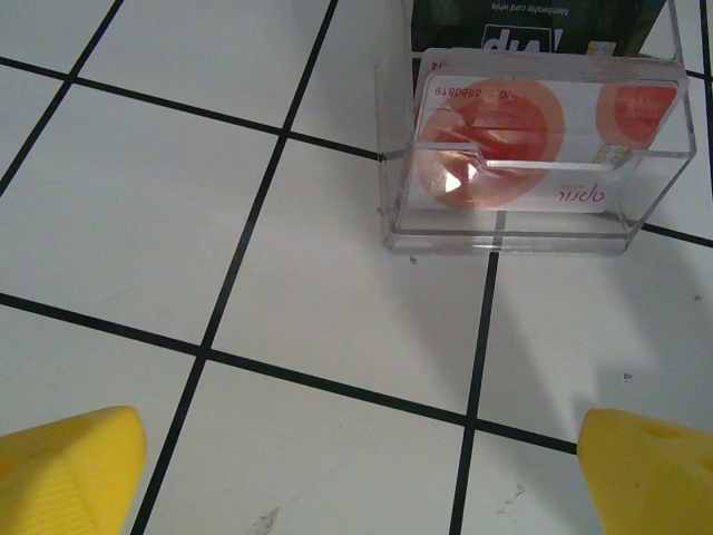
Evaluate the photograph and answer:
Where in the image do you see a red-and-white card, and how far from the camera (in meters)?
[524, 134], 0.154 meters

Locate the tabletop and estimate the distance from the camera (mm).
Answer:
(168, 223), 175 mm

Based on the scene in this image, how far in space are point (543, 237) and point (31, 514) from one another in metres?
0.179

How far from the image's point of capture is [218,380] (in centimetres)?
15.5

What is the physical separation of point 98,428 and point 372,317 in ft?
0.343

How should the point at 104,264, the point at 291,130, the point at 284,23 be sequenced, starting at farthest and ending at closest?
the point at 284,23
the point at 291,130
the point at 104,264

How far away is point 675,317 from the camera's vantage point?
17.9cm

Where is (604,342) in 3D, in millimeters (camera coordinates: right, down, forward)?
(99, 29, 173)

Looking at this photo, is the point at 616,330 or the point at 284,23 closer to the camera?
the point at 616,330

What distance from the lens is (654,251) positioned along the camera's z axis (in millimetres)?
189

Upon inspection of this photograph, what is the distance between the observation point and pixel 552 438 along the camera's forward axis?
6.23 inches

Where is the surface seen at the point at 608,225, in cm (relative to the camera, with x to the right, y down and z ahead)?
(10.7, -1.9, 18.4)

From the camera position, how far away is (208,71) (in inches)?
8.00

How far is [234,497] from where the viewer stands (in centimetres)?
14.3

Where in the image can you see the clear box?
(507, 229)

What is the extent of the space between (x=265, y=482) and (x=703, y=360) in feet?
0.572

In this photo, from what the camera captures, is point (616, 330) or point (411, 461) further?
point (616, 330)

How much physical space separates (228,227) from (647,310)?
17.4 cm

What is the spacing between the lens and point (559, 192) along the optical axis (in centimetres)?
17.3

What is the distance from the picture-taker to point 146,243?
0.171 meters
